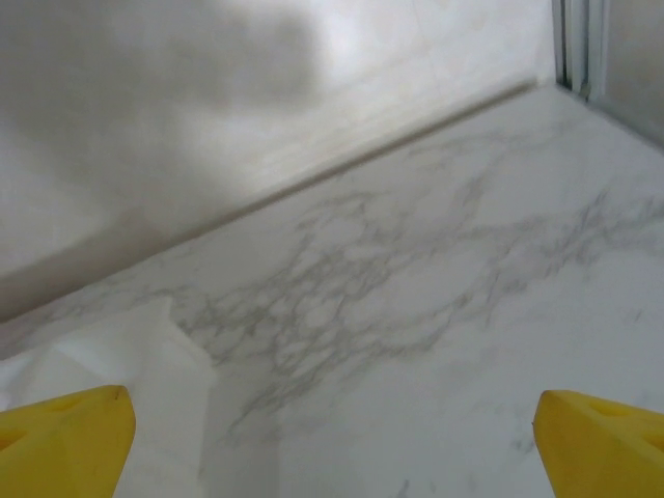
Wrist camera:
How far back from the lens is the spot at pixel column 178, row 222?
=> 21.1 inches
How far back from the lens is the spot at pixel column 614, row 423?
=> 2.9 inches
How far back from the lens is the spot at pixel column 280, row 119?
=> 18.4 inches
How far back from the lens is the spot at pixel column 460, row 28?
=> 17.0 inches
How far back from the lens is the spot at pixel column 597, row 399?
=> 3.3 inches
